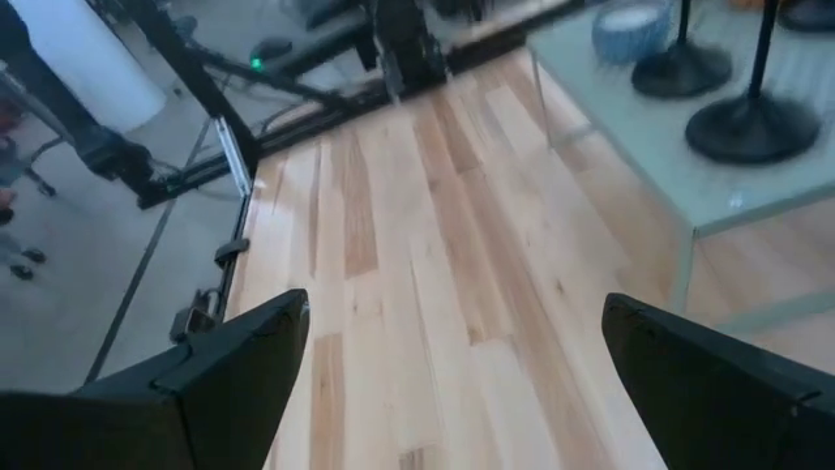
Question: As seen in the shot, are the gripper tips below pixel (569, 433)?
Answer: no

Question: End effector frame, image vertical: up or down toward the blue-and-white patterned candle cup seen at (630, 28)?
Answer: up

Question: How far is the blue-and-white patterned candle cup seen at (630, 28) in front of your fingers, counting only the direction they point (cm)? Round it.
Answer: 28 centimeters

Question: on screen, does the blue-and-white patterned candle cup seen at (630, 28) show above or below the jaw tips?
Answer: above

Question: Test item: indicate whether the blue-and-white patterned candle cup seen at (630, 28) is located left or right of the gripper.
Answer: right

